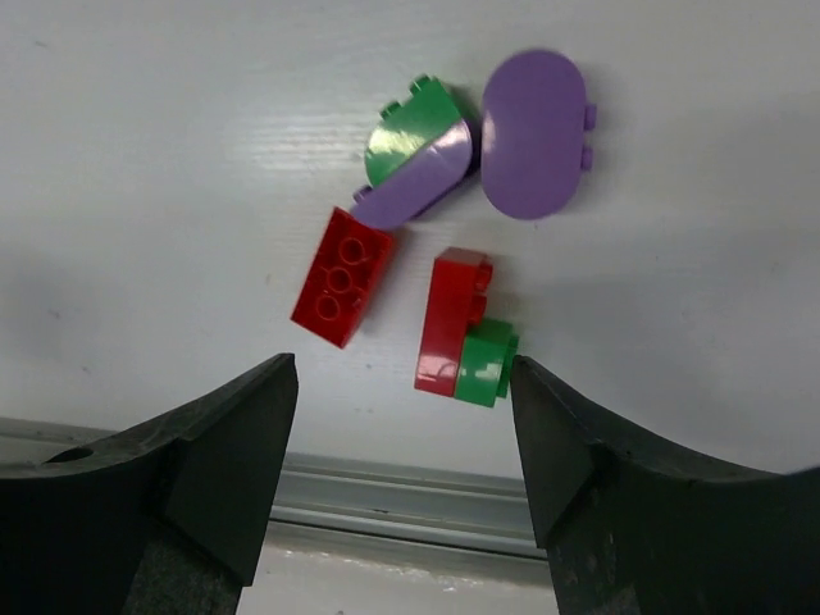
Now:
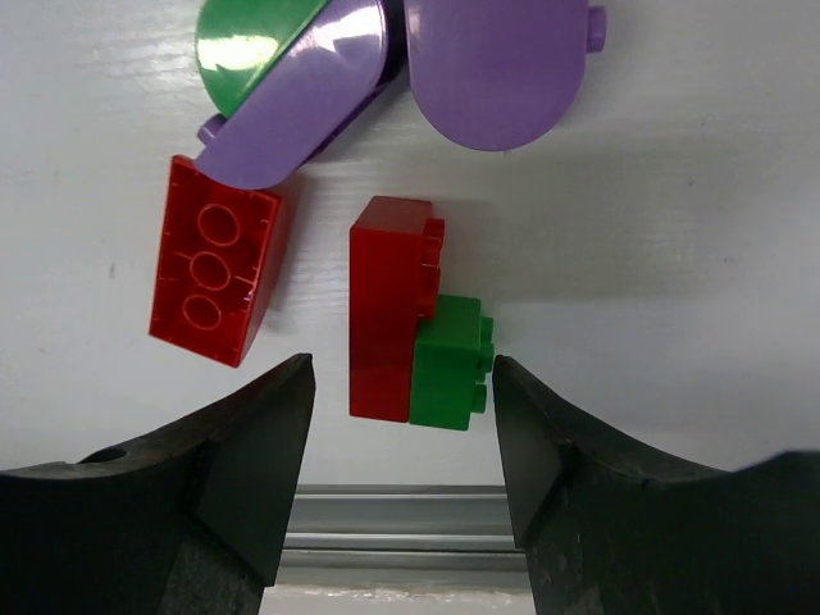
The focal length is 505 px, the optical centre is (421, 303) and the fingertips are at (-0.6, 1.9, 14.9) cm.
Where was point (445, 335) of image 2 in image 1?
[485, 337]
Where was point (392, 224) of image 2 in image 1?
[460, 259]
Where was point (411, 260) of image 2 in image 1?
[468, 284]
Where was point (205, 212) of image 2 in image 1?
[345, 242]
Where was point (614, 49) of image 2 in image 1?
[600, 173]
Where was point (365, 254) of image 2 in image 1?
[439, 277]
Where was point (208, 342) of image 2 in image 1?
[327, 329]
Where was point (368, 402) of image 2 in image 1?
[427, 379]
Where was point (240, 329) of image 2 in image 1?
[350, 322]
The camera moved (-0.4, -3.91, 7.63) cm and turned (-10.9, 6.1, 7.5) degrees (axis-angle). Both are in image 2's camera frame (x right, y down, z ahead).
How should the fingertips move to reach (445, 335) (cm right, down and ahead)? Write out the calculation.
Same point in image 1: (485, 337)
Lens distortion: small
Without the rotation = (485, 337) rotated by (10.9, -6.1, -7.5) degrees = (429, 236)
Parallax in y = 236 - 335 = -99 px
Pixels from centre = 236 - 303 = -67 px
Depth = (focal length · move down - pixels from centre · move ahead) / parallax = (505 · (-3.91) - (-67) · 7.63) / (-99) = (-1974.55 - (-511.21)) / (-99) = -1463.34 / (-99) = 14.8 cm
Right of the camera = (x - centre x) · depth / focal length = (445 - 421) · 14.8 / 505 = 0.7 cm
Down from the camera = (y - centre y) · depth / focal length = (335 - 303) · 14.8 / 505 = 0.9 cm
From the fingertips = (right, down, depth) - fingertips = (0.7, 0.9, 14.8) - (-0.6, 1.9, 14.9) = (1.3, -1.0, -0.1) cm
Between the fingers? maybe
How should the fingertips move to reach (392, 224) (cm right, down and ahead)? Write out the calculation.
Same point in image 1: (460, 259)
Lens distortion: small
Without the rotation = (460, 259) rotated by (10.9, -6.1, -7.5) degrees = (394, 158)
Parallax in y = 158 - 224 = -66 px
Pixels from centre = 158 - 303 = -145 px
Depth = (focal length · move down - pixels from centre · move ahead) / parallax = (505 · (-3.91) - (-145) · 7.63) / (-66) = (-1974.55 - (-1106.35)) / (-66) = -868.2 / (-66) = 13.2 cm
Right of the camera = (x - centre x) · depth / focal length = (392 - 421) · 13.2 / 505 = -0.8 cm
Down from the camera = (y - centre y) · depth / focal length = (224 - 303) · 13.2 / 505 = -2.1 cm
From the fingertips = (right, down, depth) - fingertips = (-0.8, -2.1, 13.2) - (-0.6, 1.9, 14.9) = (-0.2, -4.0, -1.7) cm
Between the fingers? no
